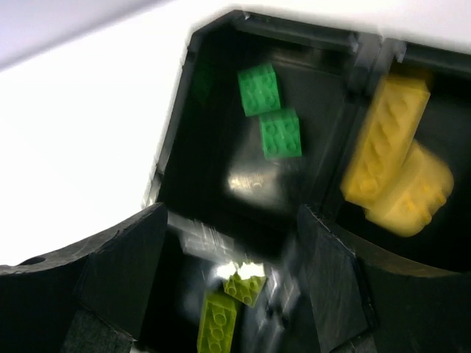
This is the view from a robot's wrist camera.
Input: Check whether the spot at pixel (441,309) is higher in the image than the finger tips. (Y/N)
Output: N
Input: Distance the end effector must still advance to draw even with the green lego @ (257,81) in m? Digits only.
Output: 0.135
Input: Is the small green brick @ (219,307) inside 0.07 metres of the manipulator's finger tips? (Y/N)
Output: N
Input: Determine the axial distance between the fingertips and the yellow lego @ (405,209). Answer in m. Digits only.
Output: 0.032
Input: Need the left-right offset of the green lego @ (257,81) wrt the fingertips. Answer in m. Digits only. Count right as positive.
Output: +0.018
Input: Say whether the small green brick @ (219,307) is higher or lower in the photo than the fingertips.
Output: lower
